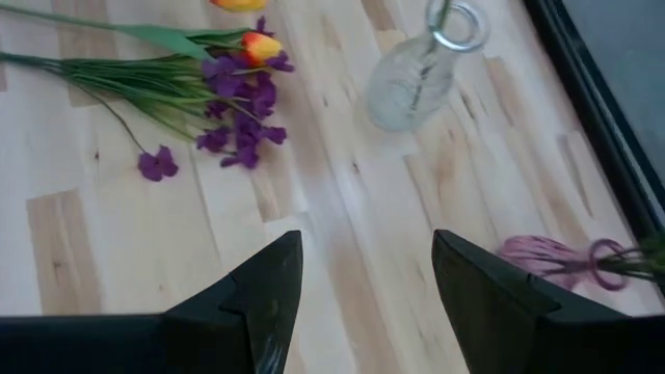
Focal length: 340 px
| farther target (point (409, 43), point (446, 213)) | Point (446, 213) |
| point (202, 175)–point (217, 263) distance | 3 in |
| lens-to-point (306, 123) distance | 13 in |
| Distance (point (409, 43), point (306, 123)) | 5 in |
| point (202, 175) depth | 12 in |
| point (421, 103) camera distance | 12 in |
| point (319, 184) depth | 13 in |
